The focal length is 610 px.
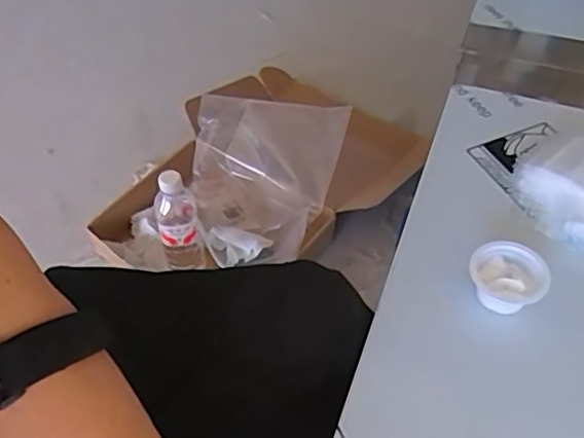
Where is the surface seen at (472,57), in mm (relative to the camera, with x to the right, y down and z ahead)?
(193, -173, 649)

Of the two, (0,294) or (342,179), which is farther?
(342,179)

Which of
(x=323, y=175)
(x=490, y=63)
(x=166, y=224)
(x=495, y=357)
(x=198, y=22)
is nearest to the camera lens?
(x=495, y=357)

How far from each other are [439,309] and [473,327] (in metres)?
0.026

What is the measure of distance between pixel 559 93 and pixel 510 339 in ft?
0.961

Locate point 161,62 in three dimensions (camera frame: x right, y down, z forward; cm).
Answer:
(-41.2, -49.7, 192.5)

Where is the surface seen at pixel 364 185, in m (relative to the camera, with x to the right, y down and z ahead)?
(0.134, -0.062, 1.119)

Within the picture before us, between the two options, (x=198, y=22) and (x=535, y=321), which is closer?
(x=535, y=321)

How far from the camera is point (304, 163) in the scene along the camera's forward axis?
1.026m

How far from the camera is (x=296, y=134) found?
41.71 inches

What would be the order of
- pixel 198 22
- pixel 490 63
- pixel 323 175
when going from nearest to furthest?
1. pixel 490 63
2. pixel 323 175
3. pixel 198 22

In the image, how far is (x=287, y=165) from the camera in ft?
3.395

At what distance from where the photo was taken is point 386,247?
1038 millimetres

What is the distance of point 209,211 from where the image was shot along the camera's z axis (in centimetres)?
106.0

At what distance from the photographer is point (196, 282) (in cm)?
43.0

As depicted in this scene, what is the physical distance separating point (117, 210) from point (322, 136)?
37.9 centimetres

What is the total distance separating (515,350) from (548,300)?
51 mm

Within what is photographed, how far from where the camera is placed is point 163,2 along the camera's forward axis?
1928 mm

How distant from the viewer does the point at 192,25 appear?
190.7 centimetres

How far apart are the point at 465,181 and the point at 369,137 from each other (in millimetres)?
726

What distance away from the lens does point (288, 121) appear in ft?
3.523

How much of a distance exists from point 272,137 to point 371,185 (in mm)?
205

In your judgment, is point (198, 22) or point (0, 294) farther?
point (198, 22)
